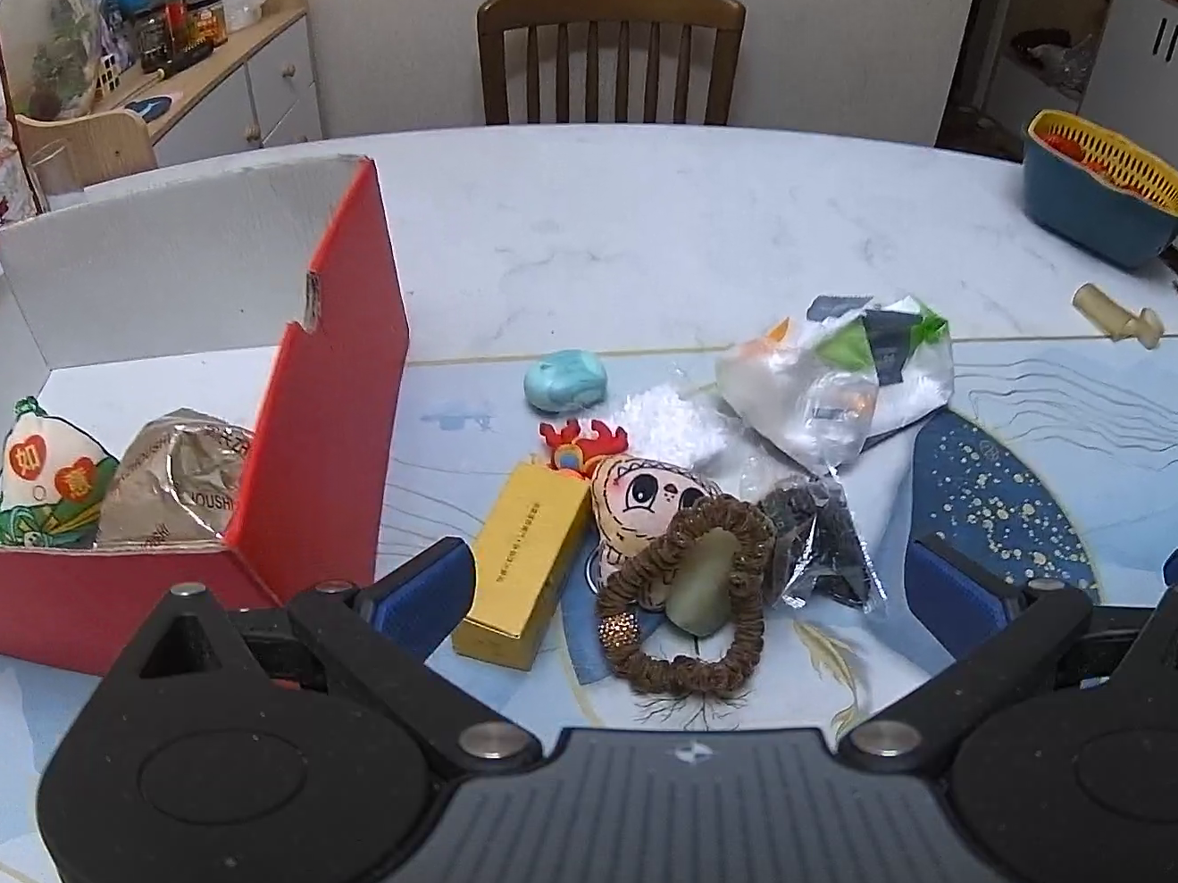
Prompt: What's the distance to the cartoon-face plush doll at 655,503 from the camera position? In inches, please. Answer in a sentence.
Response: In camera coordinates, the cartoon-face plush doll at 655,503 has a depth of 9.5 inches.

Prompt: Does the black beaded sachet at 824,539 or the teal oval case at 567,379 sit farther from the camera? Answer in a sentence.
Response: Looking at the black beaded sachet at 824,539 and the teal oval case at 567,379, the one further back is the teal oval case.

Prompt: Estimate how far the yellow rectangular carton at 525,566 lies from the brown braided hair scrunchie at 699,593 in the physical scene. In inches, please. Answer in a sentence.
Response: The distance of the brown braided hair scrunchie at 699,593 from the yellow rectangular carton at 525,566 is about 2.4 inches.

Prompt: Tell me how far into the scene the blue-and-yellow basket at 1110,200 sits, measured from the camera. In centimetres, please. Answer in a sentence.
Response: From where the picture was taken, the blue-and-yellow basket at 1110,200 is about 44.1 centimetres away.

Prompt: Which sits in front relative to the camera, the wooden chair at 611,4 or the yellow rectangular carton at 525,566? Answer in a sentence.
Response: Of the wooden chair at 611,4 and the yellow rectangular carton at 525,566, nearest the camera position is the yellow rectangular carton.

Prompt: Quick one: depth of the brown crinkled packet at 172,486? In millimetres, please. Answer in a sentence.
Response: The brown crinkled packet at 172,486 appears at a camera distance of 208 millimetres.

